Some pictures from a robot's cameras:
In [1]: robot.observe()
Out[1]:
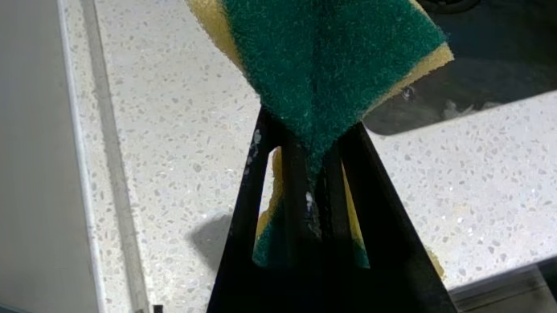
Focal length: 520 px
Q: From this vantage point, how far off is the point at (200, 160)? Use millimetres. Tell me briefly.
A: Estimated at 328 mm.
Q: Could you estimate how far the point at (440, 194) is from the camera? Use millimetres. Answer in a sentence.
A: It's 312 mm away.
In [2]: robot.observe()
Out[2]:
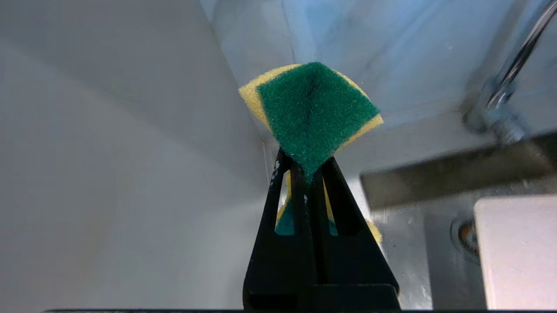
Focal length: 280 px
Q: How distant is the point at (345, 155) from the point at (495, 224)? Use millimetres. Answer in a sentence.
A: The distance is about 279 mm.
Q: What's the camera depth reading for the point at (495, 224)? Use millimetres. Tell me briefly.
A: 440 mm, roughly.
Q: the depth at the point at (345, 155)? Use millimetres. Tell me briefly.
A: Around 598 mm.
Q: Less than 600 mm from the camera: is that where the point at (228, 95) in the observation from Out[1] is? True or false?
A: true
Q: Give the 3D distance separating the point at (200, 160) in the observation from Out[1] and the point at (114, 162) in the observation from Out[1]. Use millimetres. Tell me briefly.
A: Just about 54 mm.
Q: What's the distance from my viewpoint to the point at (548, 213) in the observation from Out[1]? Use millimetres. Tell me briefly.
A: Roughly 308 mm from the viewpoint.
